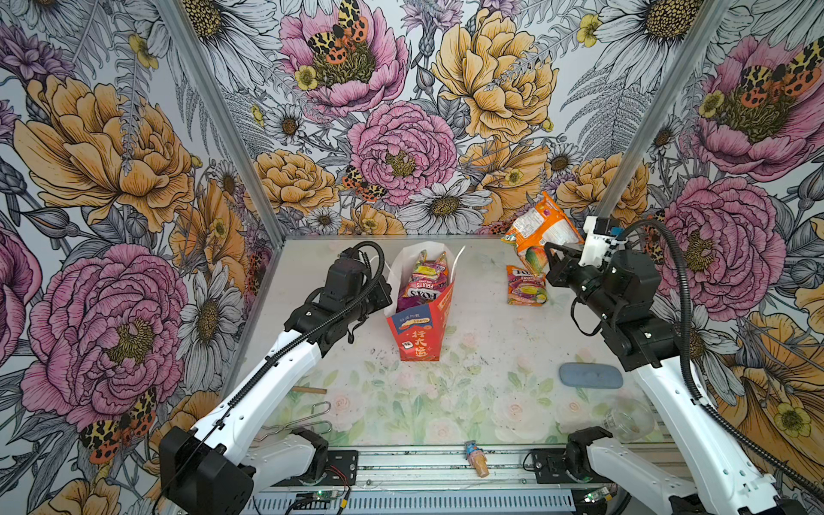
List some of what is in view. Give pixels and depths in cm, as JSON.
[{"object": "red white paper bag", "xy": [419, 332], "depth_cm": 81.5}, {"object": "colourful candy snack bag", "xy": [428, 278], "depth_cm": 85.7}, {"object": "purple snack bag", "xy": [403, 302], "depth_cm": 89.6}]
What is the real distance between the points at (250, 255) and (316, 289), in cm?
63.4
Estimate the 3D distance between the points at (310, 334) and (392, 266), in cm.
34.7
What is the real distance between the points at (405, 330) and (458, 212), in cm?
56.4
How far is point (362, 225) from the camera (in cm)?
124.1
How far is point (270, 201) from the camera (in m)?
1.15
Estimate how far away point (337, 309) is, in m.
0.57
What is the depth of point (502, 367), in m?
0.92
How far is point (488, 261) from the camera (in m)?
1.16
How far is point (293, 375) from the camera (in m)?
0.49
